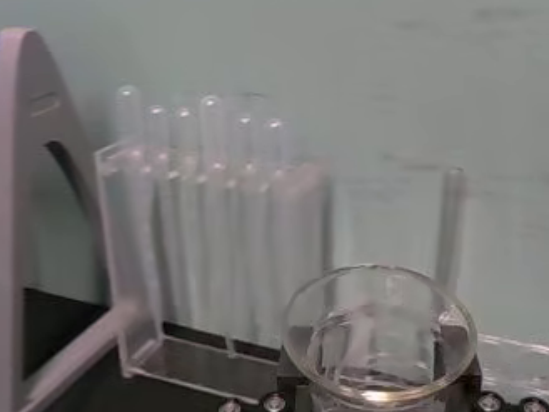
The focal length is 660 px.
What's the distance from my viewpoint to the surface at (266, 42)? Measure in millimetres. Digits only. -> 456
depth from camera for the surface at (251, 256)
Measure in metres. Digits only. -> 0.523
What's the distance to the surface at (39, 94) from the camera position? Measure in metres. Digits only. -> 0.460
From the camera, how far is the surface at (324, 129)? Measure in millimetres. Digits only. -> 462
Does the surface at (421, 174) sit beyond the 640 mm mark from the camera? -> No
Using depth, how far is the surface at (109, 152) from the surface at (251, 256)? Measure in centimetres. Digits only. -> 13.3
